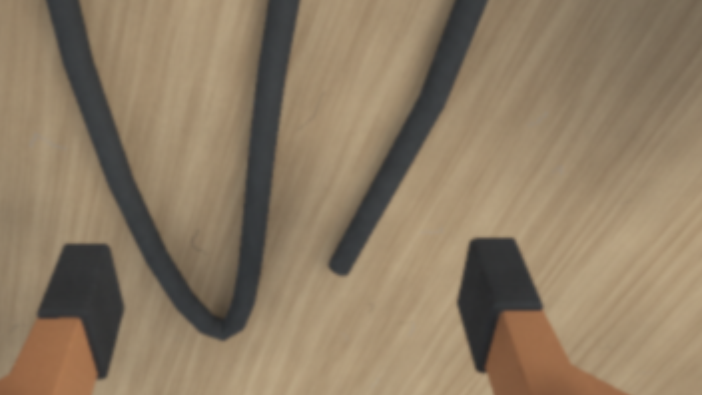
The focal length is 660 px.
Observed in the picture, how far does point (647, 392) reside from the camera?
235mm

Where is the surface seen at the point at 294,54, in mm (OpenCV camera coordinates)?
(-14, -33, 153)

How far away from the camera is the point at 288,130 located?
0.540 ft

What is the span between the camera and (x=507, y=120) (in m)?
0.168

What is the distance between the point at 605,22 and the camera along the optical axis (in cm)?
15.6

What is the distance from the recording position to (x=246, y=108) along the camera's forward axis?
16.0 cm

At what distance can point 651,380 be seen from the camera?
9.12 inches

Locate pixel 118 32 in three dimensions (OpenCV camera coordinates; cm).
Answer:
(-5.3, -3.7, 14.7)

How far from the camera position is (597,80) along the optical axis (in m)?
0.164

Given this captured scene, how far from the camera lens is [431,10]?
15.0 centimetres

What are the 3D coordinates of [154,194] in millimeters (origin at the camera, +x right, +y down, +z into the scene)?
(-53, -1, 172)

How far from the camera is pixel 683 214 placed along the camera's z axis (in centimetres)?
19.0
